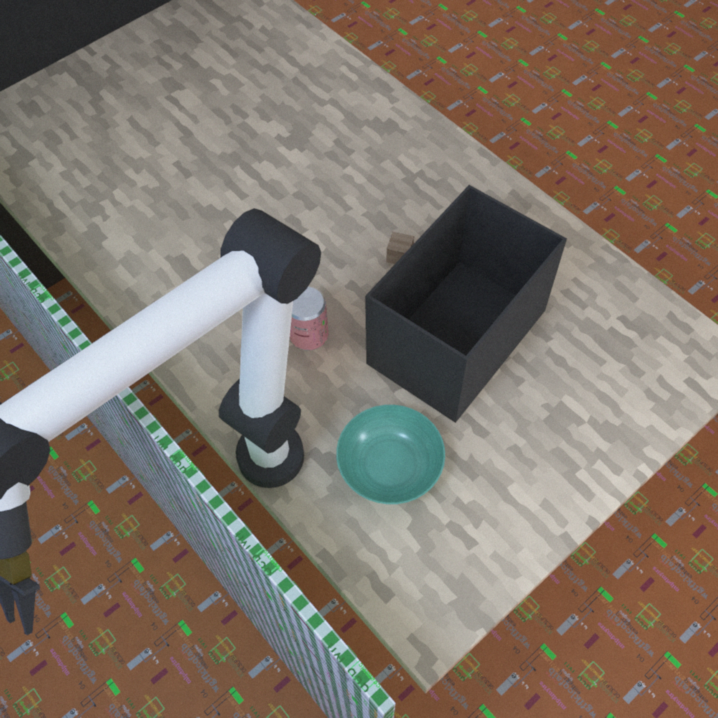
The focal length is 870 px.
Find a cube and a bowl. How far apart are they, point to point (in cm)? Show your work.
Cube: at (398, 246), depth ≈ 168.0 cm
Bowl: at (390, 454), depth ≈ 150.0 cm
Gap in the image plane ≈ 38.5 cm
Depth gap = 168.0 − 150.0 = 18.0 cm
Total distance = √(gap in the image plane² + depth gap²) = √(38.5² + 18.0²) = 42.5 cm
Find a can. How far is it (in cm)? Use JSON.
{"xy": [309, 320], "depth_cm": 152.5}
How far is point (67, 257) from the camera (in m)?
1.735
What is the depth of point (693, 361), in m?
1.590
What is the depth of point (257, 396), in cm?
127.5
